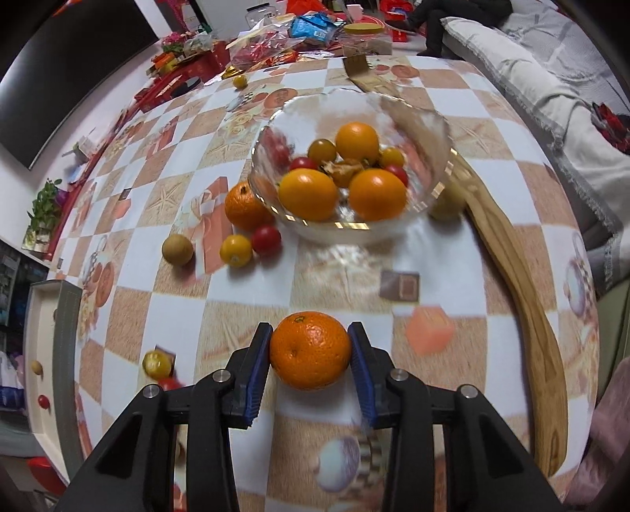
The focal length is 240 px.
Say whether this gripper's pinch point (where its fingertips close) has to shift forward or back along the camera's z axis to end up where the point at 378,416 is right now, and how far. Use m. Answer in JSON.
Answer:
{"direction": "back", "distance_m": 0.068}

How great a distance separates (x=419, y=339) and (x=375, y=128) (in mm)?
159

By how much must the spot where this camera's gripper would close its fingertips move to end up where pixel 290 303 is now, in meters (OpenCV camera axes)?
(-0.013, -0.015, 0.020)

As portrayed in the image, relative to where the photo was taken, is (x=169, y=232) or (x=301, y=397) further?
(x=169, y=232)

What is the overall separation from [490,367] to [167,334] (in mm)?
226

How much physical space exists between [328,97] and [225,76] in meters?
0.748

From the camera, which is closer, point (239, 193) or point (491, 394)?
point (491, 394)

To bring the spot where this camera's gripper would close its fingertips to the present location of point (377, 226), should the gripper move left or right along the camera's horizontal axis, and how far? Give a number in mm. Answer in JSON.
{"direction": "right", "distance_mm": 30}

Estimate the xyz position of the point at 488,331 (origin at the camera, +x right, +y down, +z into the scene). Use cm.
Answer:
(10.9, 3.8, 11.5)

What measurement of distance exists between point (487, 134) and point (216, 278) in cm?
27.7

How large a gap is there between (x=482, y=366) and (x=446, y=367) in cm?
2.5

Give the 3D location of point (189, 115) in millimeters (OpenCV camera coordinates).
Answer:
(-186, -239, 288)

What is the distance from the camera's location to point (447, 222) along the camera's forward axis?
14.6cm

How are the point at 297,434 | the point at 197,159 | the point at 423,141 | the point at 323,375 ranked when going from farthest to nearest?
the point at 197,159
the point at 423,141
the point at 297,434
the point at 323,375

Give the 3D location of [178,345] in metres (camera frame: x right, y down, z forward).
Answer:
(-0.096, 0.057, 0.154)

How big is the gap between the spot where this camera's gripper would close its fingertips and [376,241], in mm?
72

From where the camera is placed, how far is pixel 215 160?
22.0cm

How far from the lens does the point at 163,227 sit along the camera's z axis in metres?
0.202

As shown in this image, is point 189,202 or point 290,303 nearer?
point 290,303

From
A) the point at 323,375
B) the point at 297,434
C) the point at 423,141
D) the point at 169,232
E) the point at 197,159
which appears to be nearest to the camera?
the point at 323,375

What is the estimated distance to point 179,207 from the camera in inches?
8.12

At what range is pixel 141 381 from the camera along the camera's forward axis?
150mm

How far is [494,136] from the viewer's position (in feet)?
0.511

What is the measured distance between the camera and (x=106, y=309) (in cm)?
18.6

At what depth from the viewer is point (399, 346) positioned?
126mm

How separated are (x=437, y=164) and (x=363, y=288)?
3.71 inches

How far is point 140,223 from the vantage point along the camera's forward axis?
8.48 inches
